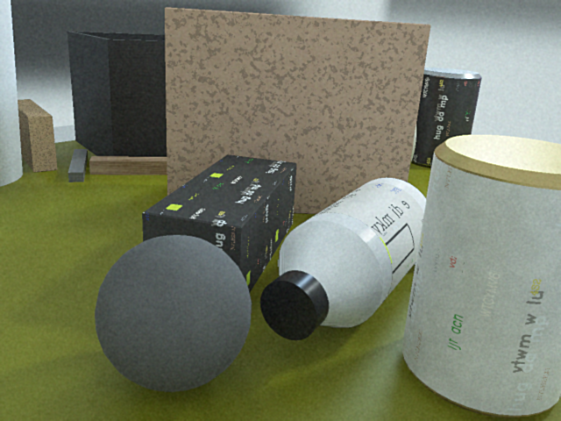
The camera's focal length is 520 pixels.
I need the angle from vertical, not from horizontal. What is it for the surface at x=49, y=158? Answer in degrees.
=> 0 degrees
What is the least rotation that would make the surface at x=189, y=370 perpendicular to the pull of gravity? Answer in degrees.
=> 76 degrees
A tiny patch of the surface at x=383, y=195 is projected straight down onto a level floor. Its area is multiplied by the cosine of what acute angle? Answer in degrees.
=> 9 degrees
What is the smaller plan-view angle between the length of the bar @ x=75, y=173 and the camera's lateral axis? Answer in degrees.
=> 73 degrees
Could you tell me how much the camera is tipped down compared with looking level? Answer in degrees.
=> 20 degrees
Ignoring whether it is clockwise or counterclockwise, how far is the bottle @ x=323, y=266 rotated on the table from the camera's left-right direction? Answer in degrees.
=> 60 degrees
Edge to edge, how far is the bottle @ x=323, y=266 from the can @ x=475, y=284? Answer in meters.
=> 0.013 m
